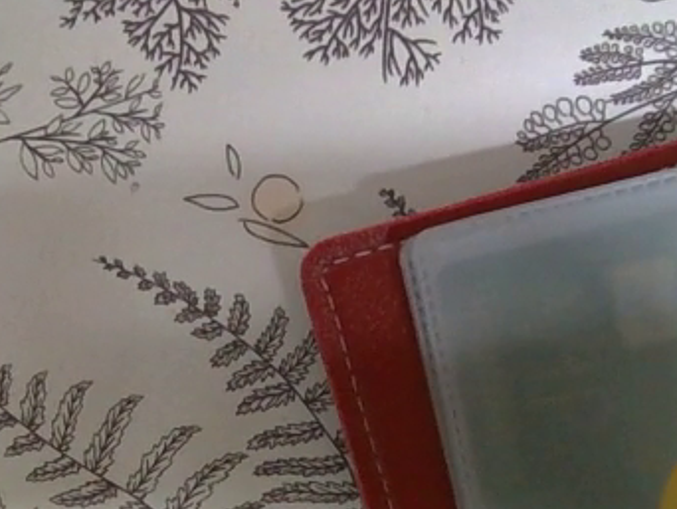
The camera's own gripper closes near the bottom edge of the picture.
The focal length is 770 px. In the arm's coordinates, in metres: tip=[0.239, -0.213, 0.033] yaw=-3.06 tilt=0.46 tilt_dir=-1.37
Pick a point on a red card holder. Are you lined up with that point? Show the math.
Red card holder: at (353, 278)
Spot straight below the gripper: (288, 452)
Gap right in the image ~ 0.009 m
Gap up in the image ~ 0.026 m
Image right, in the arm's axes = (cos(yaw), sin(yaw)) = (cos(-3.06), sin(-3.06)) = (-0.997, -0.082)
Image up, in the arm's axes = (-sin(yaw), cos(yaw)) = (0.082, -0.997)
Move = gap right * image right + gap up * image up = 0.009 * (-0.997, -0.082) + 0.026 * (0.082, -0.997) = (-0.007, -0.027) m
Target = tip + move = (0.239, -0.213) + (-0.007, -0.027) = (0.232, -0.240) m
Length of the move = sqrt((-0.007)**2 + (-0.027)**2) = 0.028 m
Lined up (within 0.02 m)? 0.028 >= 0.02, so no
